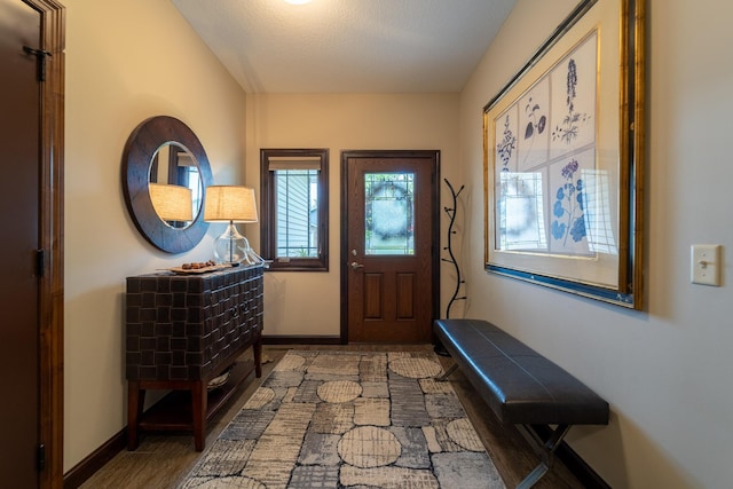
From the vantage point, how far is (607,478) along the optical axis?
1.36 metres

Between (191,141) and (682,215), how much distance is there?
283 centimetres

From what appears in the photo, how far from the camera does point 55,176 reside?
1363 millimetres

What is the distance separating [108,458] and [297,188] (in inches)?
105

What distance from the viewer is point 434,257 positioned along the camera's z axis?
11.5ft

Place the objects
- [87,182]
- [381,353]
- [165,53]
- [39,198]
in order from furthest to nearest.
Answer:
[381,353], [165,53], [87,182], [39,198]

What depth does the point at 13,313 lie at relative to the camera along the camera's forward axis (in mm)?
1211

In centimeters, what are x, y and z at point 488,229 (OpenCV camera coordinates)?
(104, -13, 267)

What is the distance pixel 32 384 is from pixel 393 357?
2515mm

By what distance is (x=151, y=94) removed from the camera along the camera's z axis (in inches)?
78.5

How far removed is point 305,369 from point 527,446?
1810mm

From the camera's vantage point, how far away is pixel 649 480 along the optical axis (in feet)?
3.78

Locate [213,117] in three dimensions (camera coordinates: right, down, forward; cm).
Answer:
(-137, -114, 280)

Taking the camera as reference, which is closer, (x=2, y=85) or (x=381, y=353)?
(x=2, y=85)

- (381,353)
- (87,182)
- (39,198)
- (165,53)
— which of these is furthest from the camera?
(381,353)

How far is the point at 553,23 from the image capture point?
1.75 meters

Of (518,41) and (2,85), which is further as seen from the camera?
(518,41)

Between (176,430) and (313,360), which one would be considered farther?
(313,360)

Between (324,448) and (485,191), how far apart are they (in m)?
2.26

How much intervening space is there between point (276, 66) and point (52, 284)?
8.40 ft

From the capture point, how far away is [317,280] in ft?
11.7

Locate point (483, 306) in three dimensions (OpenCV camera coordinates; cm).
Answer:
(107, 56, 284)

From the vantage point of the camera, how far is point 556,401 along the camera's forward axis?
133cm
